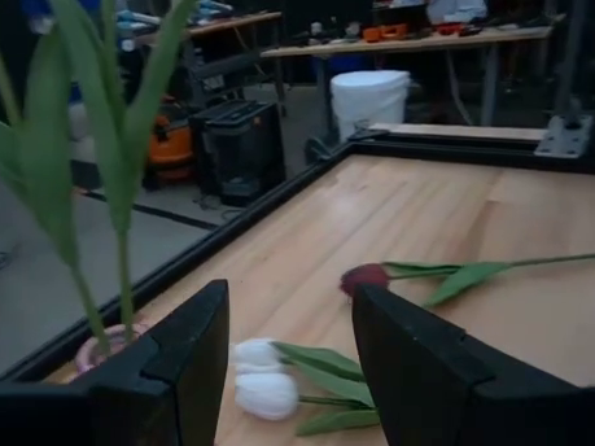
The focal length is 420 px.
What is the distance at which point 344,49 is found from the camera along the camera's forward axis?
274.3 centimetres

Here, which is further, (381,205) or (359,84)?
(359,84)

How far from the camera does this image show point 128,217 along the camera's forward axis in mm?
167

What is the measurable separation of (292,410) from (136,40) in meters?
3.765

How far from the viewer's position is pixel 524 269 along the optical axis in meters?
0.433

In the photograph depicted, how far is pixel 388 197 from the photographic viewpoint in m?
0.609

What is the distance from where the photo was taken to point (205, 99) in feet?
11.308

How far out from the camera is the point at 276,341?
1.139 feet

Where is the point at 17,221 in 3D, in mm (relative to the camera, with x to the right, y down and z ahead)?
(-1937, -15, 2718)

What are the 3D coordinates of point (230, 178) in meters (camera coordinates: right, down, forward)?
(-0.422, -0.276, 2.580)

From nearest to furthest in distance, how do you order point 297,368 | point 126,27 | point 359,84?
point 297,368
point 359,84
point 126,27

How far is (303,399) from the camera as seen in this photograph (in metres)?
0.311

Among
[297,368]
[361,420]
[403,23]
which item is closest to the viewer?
[361,420]

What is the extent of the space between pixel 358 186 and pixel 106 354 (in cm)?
51.9

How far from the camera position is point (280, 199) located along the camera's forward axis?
63.3 centimetres

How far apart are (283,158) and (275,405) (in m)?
2.544

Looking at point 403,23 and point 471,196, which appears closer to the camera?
point 471,196

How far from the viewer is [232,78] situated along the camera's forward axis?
3616mm

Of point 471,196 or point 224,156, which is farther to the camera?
point 224,156

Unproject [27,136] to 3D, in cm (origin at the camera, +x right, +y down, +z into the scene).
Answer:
(-10.3, -3.3, 15.2)

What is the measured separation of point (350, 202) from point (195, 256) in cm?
23.6

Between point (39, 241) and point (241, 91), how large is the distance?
6.749 ft

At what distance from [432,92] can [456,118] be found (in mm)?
241
